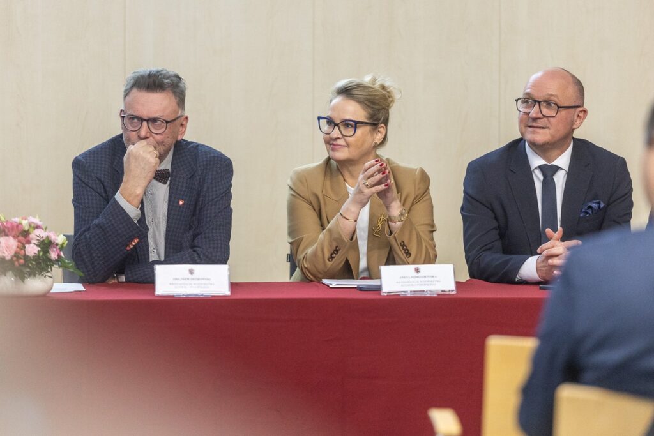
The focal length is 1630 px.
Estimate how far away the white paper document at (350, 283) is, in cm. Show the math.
Endpoints: (322, 283), (380, 283)
True size ≈ 19.3 cm
Size in the image = 380 - 322 = 58 px
Distance from the camera = focal length * true size / size in the image = 1630 * 19.3 / 58 = 542.4 cm
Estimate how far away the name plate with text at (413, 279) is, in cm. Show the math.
Endpoints: (380, 280), (455, 279)
True size ≈ 23.0 cm
Size in the image = sqrt((455 - 380)^2 + (280 - 279)^2) = 75 px
Distance from the camera = focal length * true size / size in the image = 1630 * 23.0 / 75 = 499.9 cm
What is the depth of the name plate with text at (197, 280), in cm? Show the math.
Endpoints: (154, 281), (230, 281)
True size ≈ 22.5 cm
Size in the image = 230 - 154 = 76 px
Distance from the camera = focal length * true size / size in the image = 1630 * 22.5 / 76 = 482.6 cm
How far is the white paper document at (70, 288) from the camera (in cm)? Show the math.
Endpoints: (50, 290), (85, 290)
True size ≈ 11.1 cm
Size in the image = 85 - 50 = 35 px
Distance from the camera = focal length * true size / size in the image = 1630 * 11.1 / 35 = 516.9 cm
